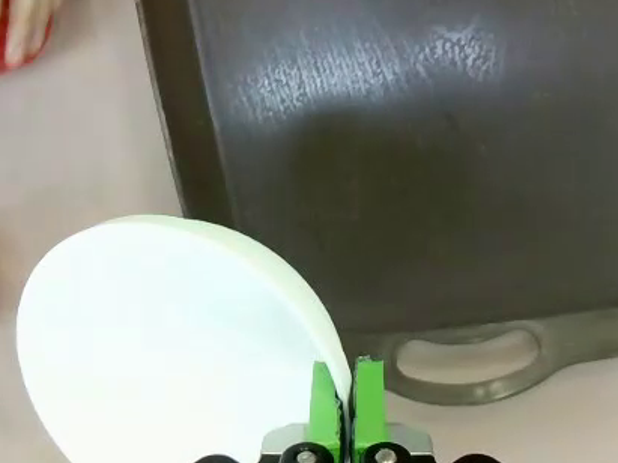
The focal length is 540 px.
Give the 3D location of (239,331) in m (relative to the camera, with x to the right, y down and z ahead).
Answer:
(-0.020, 0.028, 0.152)

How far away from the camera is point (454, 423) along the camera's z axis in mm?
341

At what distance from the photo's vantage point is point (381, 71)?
0.27 metres

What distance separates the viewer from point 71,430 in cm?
16.4

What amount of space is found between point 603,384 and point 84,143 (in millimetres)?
368

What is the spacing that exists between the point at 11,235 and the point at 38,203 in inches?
1.56

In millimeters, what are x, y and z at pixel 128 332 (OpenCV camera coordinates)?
(-55, 30, 157)

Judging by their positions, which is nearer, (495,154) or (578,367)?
(495,154)

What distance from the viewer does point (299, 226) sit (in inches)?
12.08

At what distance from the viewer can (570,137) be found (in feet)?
0.86

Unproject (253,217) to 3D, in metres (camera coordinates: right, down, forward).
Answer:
(-0.032, -0.008, 0.310)

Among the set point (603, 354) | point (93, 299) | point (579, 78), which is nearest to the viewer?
point (93, 299)

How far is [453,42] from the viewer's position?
0.842 ft

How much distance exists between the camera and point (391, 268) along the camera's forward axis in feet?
1.01

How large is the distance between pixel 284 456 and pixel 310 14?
22.4 cm

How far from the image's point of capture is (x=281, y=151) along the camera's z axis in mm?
293

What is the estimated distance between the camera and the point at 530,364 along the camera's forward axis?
292mm

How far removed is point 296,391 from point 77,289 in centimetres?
7.1

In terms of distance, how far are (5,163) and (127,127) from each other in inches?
4.09

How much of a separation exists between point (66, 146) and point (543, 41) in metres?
0.28

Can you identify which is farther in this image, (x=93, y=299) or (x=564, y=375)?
(x=564, y=375)

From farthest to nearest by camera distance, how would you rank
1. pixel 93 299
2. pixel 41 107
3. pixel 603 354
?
1. pixel 41 107
2. pixel 603 354
3. pixel 93 299

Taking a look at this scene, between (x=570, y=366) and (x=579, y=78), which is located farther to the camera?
(x=570, y=366)
